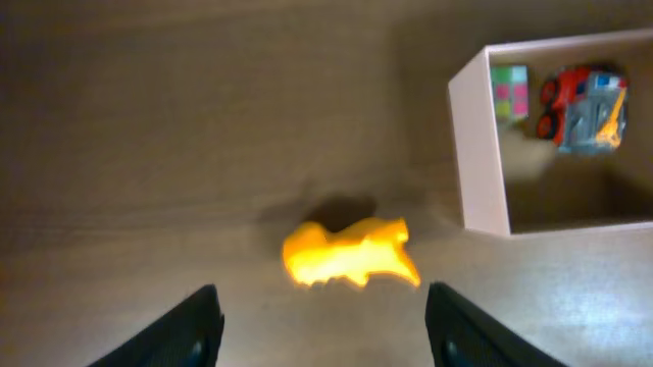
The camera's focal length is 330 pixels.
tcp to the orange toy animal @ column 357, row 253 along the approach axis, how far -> 0.206 meters
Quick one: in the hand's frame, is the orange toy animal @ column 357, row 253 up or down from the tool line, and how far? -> Down by 0.143 meters
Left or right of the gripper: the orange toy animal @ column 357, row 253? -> Right
